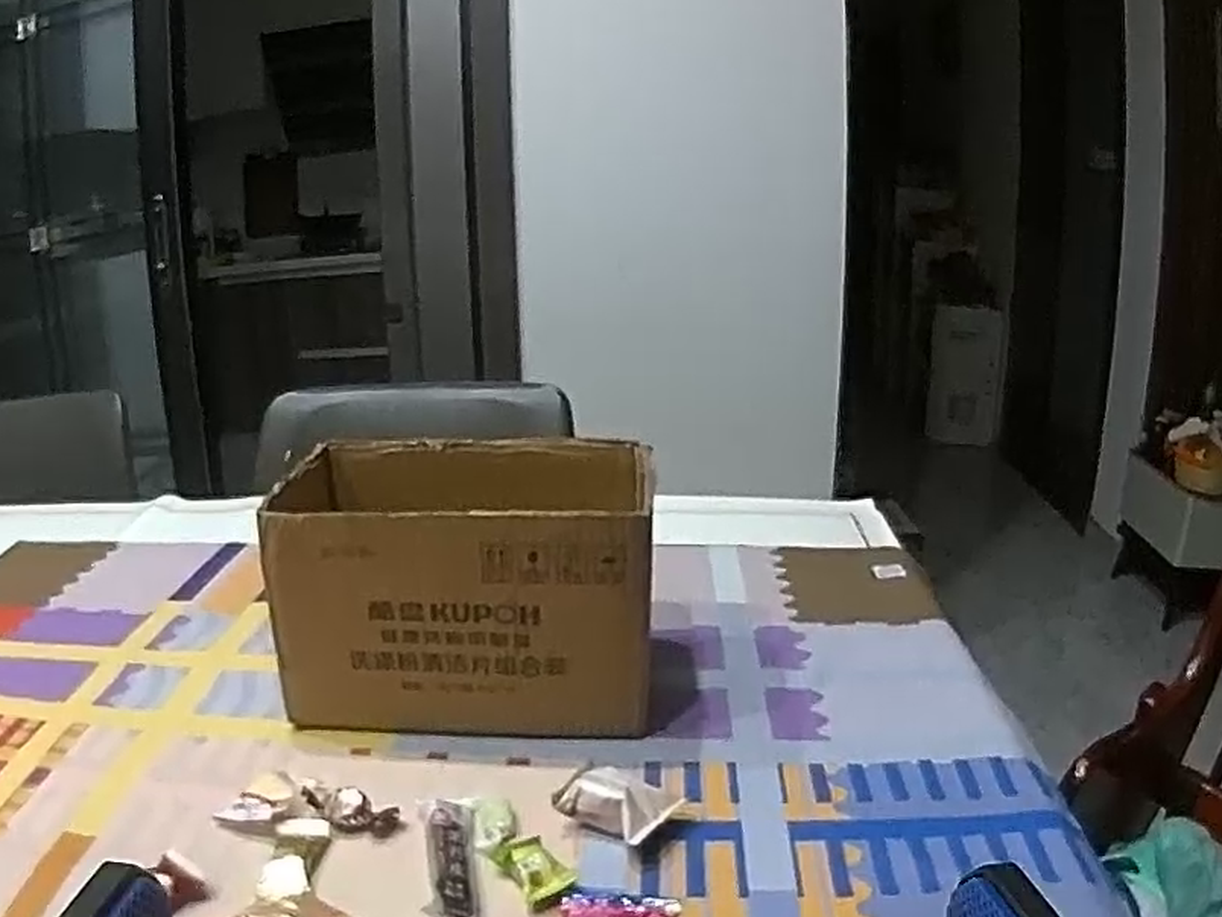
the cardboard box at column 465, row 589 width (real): 22.9 centimeters
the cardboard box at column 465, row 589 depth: 54.0 centimeters
